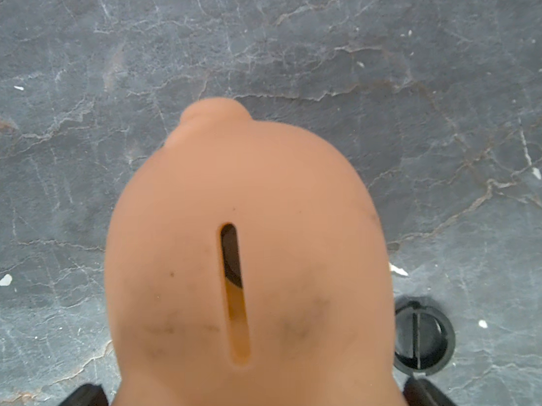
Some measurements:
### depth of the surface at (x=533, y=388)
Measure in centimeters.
18 cm.

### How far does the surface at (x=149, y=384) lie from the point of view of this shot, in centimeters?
8 cm.

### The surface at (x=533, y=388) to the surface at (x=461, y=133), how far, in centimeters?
13 cm.

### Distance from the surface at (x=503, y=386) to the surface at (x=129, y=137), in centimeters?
24 cm.

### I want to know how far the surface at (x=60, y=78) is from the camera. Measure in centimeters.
18 cm.

